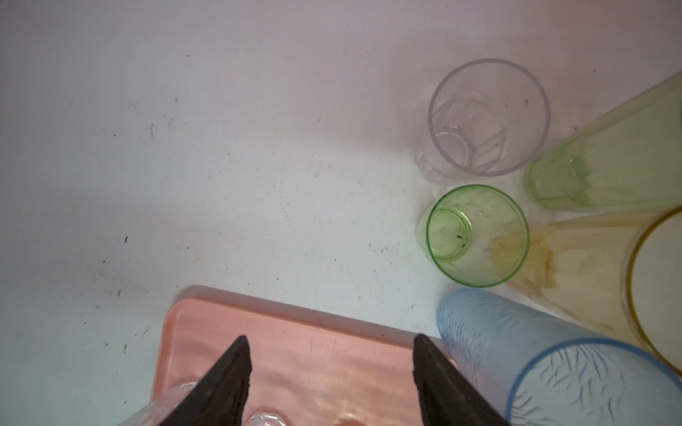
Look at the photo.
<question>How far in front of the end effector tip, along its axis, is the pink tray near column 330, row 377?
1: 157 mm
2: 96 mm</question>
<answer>2: 96 mm</answer>
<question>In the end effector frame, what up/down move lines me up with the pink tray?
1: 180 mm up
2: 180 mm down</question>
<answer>2: 180 mm down</answer>
